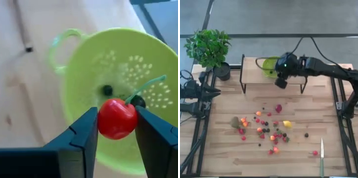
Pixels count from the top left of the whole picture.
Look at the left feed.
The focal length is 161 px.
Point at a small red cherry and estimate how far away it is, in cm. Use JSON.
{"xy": [116, 118], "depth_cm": 9.5}
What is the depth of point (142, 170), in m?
0.14
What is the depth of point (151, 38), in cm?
19.3
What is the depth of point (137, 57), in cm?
21.5
